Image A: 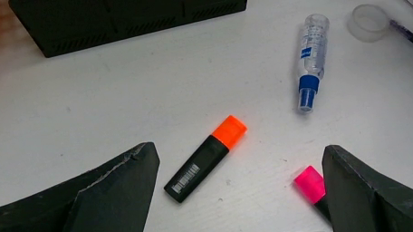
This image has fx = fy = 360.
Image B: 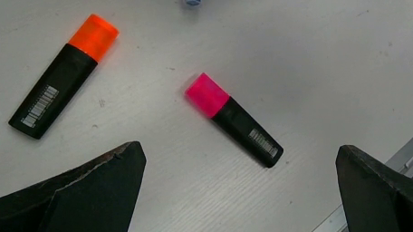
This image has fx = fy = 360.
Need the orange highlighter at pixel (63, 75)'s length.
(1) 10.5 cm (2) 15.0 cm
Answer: (1) 10.5 cm
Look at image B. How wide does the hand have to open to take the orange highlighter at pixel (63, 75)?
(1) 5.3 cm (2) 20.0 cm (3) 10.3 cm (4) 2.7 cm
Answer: (4) 2.7 cm
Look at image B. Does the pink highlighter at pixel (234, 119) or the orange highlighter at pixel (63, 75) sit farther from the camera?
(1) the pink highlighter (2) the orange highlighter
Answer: (1) the pink highlighter
